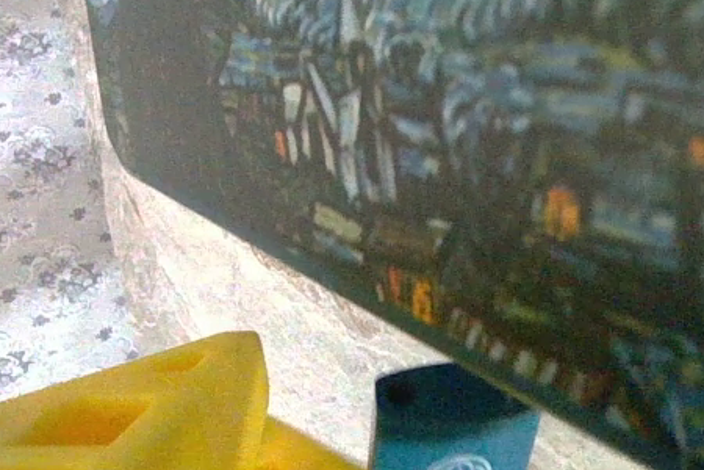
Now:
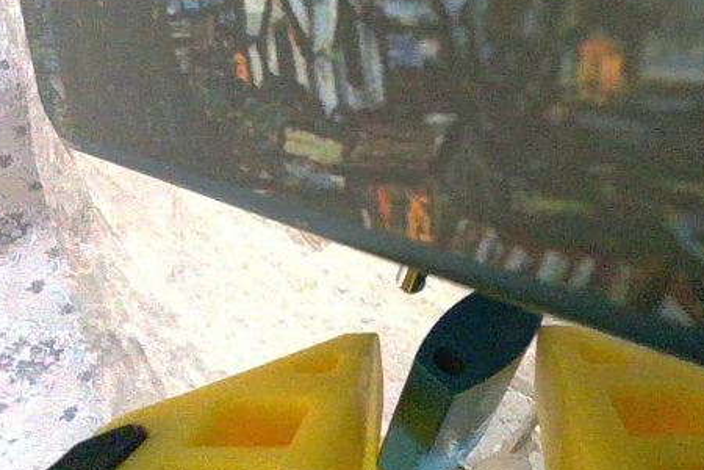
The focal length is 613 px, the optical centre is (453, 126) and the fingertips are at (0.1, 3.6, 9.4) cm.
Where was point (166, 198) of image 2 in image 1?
[226, 267]
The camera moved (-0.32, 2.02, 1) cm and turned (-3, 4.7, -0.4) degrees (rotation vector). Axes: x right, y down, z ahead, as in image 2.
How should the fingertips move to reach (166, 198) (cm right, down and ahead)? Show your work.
Match in image 1: (226, 267)
Lens distortion: small
Without the rotation = (226, 267) rotated by (3, -4.7, 0.4) degrees = (169, 236)
Parallax in y = 236 - 198 = 38 px
Pixels from centre = 236 - 126 = 110 px
Depth = (focal length * move down - pixels from centre * move ahead) / parallax = (613 * 2.02 - 110 * 1) / 38 = (1238.26 - 110) / 38 = 1128.26 / 38 = 29.7 cm
Right of the camera = (x - centre x) * depth / focal length = (166 - 453) * 29.7 / 613 = -13.9 cm
Down from the camera = (y - centre y) * depth / focal length = (198 - 126) * 29.7 / 613 = 3.5 cm
From the fingertips = (right, down, depth) - fingertips = (-13.9, 3.5, 29.7) - (0.1, 3.6, 9.4) = (-14.0, -0.1, 20.3) cm
If I closed now, would that point be between the fingertips? no
